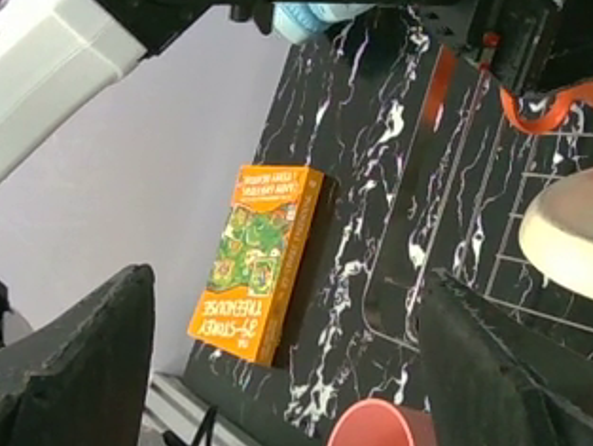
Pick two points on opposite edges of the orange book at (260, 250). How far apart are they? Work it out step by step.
Real size ≈ 19.6 cm
Endpoints: (228, 351), (288, 167)
Size in pixels = √((288 − 228)² + (351 − 167)²) = 194 px
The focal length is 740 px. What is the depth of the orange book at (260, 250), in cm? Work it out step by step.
Depth = focal length × real size / size in pixels = 740 × 19.6 / 194 = 74.8 cm
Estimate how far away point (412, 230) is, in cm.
62.2
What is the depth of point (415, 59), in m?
0.689
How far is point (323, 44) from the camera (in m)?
0.836
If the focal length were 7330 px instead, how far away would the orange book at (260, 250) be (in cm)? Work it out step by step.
Depth = focal length × real size / size in pixels = 7330 × 19.6 / 194 = 740.6 cm
